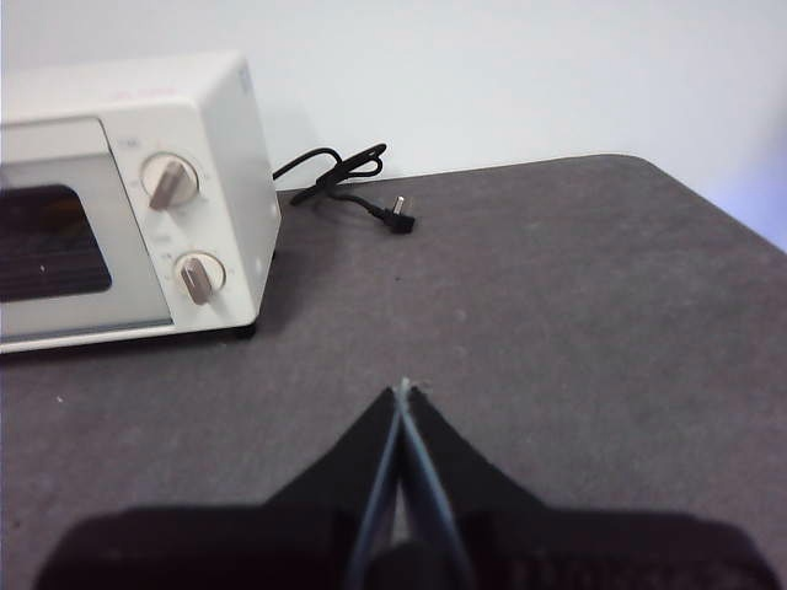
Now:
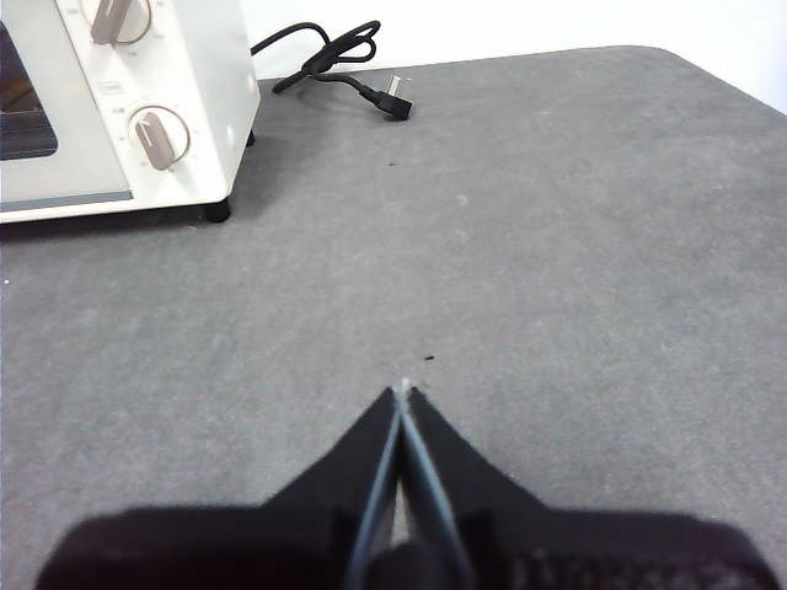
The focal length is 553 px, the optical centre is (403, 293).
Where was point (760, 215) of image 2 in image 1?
[724, 332]
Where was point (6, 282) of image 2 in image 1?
[60, 400]
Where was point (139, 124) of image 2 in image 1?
[185, 270]
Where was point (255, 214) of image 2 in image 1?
[277, 330]
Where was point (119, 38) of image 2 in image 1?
[172, 202]
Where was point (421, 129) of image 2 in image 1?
[423, 242]
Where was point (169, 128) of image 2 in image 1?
[209, 270]
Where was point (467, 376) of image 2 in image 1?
hidden
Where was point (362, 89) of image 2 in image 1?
[370, 208]
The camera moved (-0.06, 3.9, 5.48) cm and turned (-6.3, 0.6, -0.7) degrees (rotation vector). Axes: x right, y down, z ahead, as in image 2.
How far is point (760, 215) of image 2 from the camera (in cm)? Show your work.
Same point in image 1: (724, 332)
Lens distortion: small
With the camera's turn undone = (724, 332) rotated by (6.3, -0.6, 0.7) degrees = (716, 275)
Parallax in y = 275 - 215 = 60 px
Pixels from centre = 275 - 293 = -18 px
Depth = (focal length * move down - pixels from centre * move ahead) / parallax = (553 * 3.9 - (-18) * 5.48) / 60 = (2156.7 - (-98.64)) / 60 = 2255.34 / 60 = 37.6 cm
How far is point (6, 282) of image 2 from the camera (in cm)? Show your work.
Same point in image 1: (60, 400)
Lens distortion: small
With the camera's turn undone = (60, 400) rotated by (6.3, -0.6, 0.7) degrees = (56, 334)
Parallax in y = 334 - 282 = 52 px
Pixels from centre = 334 - 293 = 41 px
Depth = (focal length * move down - pixels from centre * move ahead) / parallax = (553 * 3.9 - 41 * 5.48) / 52 = (2156.7 - 224.68) / 52 = 1932.02 / 52 = 37.2 cm
